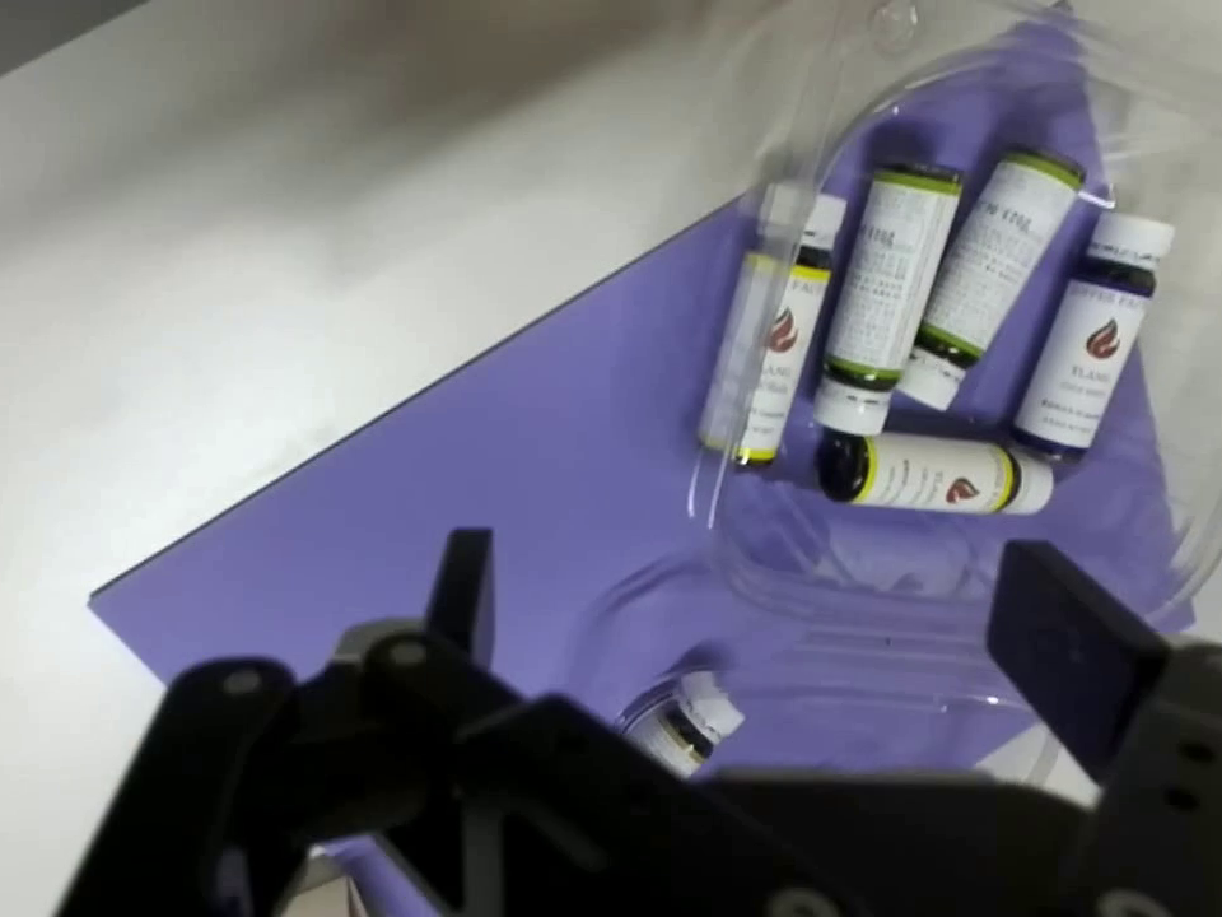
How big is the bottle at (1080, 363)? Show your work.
True size ≈ 8.0 cm
Opposite edges: (1044, 455), (1138, 217)
Size in pixels = √((1138 − 1044)² + (455 − 217)²) = 256 px
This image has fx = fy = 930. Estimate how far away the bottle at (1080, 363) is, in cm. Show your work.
Distance from the camera = focal length × true size ÷ size in pixels = 930 × 8.0 ÷ 256 = 29.1 cm
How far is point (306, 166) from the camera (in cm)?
23.5
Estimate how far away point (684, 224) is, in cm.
27.0
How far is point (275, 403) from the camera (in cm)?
25.4
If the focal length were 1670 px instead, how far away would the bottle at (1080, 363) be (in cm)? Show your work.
Distance from the camera = focal length × true size ÷ size in pixels = 1670 × 8.0 ÷ 256 = 52.2 cm
